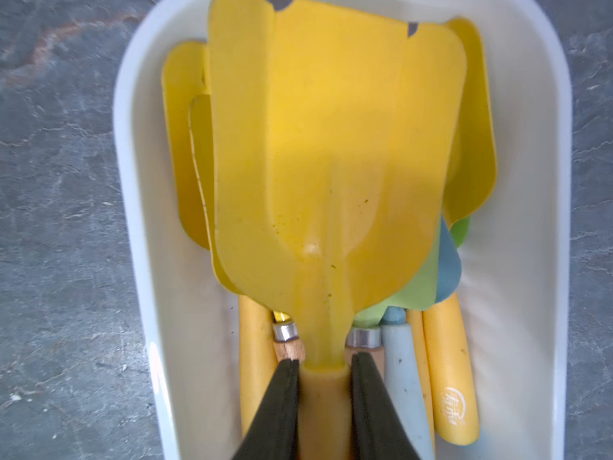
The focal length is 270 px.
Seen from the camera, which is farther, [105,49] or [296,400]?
[105,49]

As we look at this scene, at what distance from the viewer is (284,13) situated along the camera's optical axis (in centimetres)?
8.2

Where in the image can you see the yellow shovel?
(331, 138)

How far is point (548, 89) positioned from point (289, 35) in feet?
0.32

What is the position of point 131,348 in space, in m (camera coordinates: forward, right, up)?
(0.173, -0.106, -0.067)

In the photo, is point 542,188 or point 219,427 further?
point 219,427

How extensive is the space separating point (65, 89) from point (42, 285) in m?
0.10

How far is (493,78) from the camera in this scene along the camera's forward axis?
110mm

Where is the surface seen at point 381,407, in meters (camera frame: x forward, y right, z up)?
(0.072, 0.020, -0.044)

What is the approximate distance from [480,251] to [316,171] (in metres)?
0.11

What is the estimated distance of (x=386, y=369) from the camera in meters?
0.13

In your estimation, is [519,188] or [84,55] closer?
[519,188]

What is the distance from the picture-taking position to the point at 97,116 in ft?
0.52

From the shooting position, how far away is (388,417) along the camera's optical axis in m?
0.07

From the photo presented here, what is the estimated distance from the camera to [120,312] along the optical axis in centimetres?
17.0

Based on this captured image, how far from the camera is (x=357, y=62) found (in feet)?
0.28

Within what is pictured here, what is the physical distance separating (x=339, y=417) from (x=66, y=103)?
0.20 meters

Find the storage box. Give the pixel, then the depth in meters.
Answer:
(528, 252), 0.115 meters

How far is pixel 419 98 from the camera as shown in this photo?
89 millimetres
